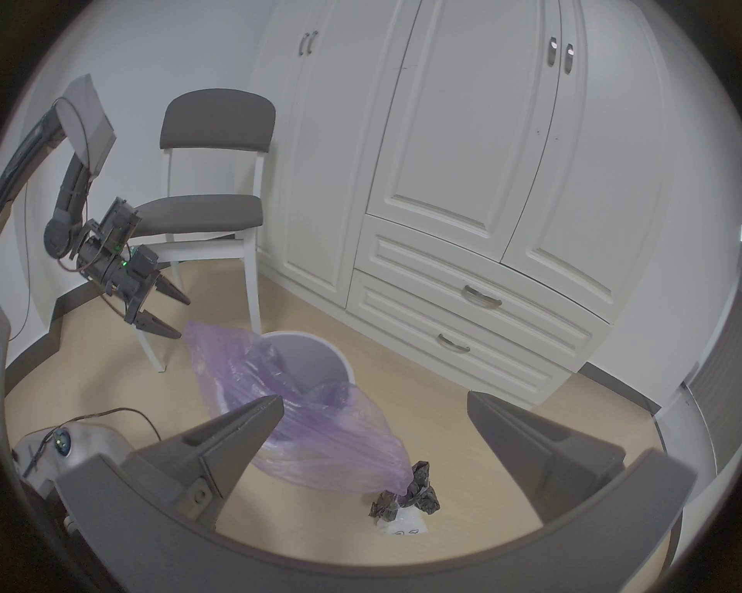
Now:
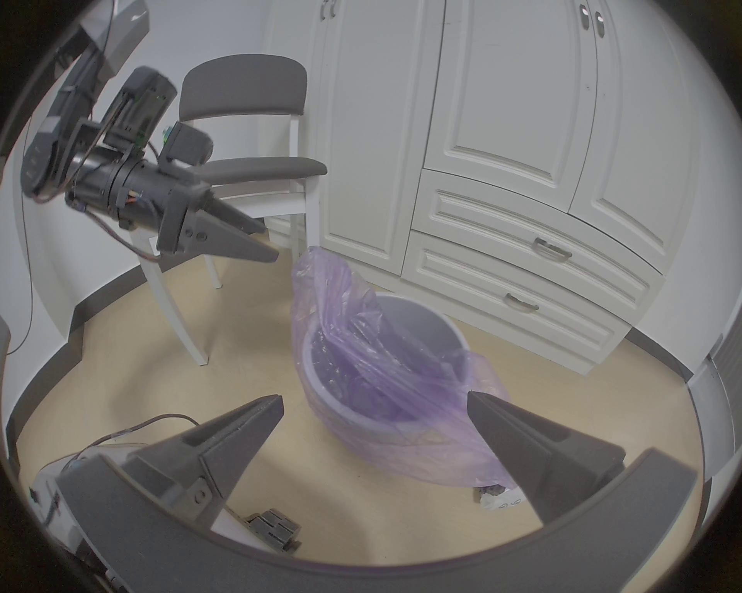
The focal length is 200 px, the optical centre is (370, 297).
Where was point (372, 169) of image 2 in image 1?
[324, 209]
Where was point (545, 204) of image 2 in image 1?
[475, 254]
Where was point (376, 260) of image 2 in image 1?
[326, 291]
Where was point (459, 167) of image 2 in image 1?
[396, 215]
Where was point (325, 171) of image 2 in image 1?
[261, 222]
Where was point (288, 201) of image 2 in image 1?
[231, 247]
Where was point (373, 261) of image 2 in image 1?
[323, 292]
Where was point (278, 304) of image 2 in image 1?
[233, 324]
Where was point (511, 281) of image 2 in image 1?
[443, 323]
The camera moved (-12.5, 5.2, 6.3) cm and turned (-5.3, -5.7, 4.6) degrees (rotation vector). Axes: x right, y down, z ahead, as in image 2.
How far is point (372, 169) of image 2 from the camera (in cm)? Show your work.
In image 1: (324, 209)
Lens distortion: too large to triangulate
Estimated depth ≈ 55.8 cm
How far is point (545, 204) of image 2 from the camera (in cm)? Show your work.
In image 1: (475, 254)
Lens distortion: too large to triangulate
Estimated depth ≈ 36.6 cm
